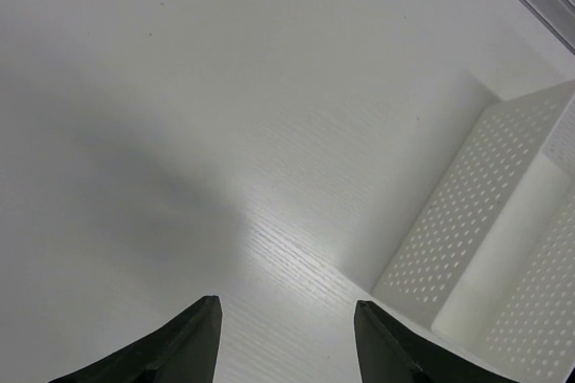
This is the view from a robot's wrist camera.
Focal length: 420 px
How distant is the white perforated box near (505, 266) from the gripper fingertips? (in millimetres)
Close to 316 mm.
